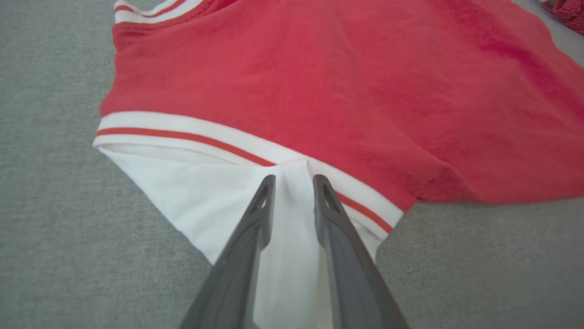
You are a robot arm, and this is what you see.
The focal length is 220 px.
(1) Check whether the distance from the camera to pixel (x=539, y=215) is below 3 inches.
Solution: no
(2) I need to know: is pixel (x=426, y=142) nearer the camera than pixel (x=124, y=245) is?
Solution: no
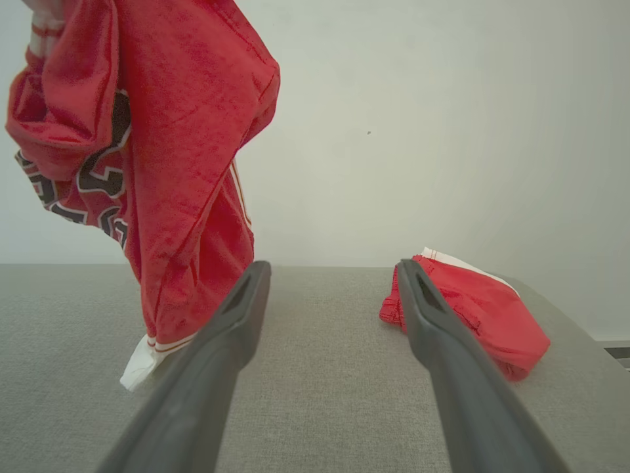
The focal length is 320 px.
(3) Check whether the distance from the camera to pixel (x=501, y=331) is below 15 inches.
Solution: yes
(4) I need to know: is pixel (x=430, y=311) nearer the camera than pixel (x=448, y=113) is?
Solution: yes
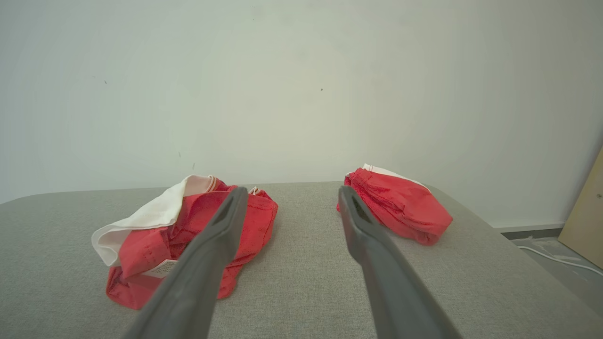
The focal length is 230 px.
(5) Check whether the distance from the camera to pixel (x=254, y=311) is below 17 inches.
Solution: yes
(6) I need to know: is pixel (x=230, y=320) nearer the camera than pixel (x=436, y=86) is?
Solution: yes
